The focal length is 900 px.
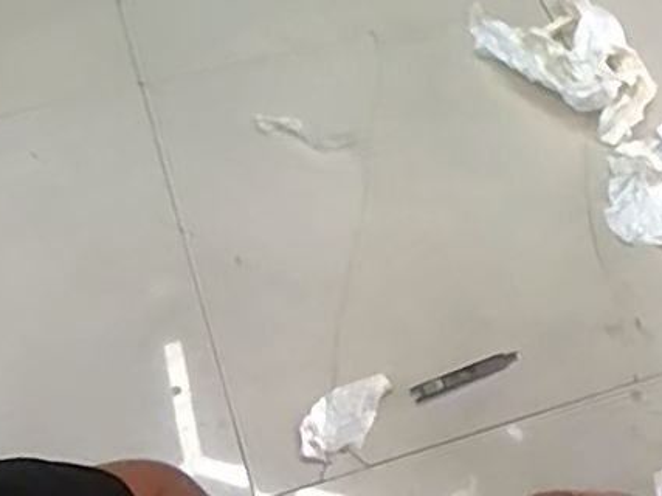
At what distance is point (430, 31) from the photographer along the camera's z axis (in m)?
1.329

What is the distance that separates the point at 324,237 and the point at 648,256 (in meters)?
0.415

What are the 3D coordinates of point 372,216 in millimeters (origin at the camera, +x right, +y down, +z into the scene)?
(55, -42, 1177)

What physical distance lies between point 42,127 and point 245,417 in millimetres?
524

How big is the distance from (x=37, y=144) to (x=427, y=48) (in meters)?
0.568

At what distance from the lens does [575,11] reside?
129.1cm

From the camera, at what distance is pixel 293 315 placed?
111.3 centimetres

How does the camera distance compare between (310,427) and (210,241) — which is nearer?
(310,427)

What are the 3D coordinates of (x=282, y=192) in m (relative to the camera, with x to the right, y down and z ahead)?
(-0.063, -0.073, 1.189)

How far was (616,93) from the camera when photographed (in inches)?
47.61

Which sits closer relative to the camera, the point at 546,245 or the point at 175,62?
the point at 546,245

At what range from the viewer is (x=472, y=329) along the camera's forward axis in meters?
1.079

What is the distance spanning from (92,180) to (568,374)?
66.9 centimetres

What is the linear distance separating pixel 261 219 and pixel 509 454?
43.0cm

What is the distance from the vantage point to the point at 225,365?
1079mm

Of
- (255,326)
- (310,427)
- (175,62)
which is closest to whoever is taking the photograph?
(310,427)

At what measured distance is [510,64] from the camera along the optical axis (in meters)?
1.233

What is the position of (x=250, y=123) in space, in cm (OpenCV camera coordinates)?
(-11.2, -17.3, 125.0)

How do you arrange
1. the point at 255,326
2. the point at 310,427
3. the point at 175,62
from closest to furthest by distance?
the point at 310,427 < the point at 255,326 < the point at 175,62

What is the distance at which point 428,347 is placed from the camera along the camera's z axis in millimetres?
1066

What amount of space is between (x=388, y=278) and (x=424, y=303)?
5.6cm

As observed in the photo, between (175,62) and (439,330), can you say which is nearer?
(439,330)

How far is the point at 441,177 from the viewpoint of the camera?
3.991 ft
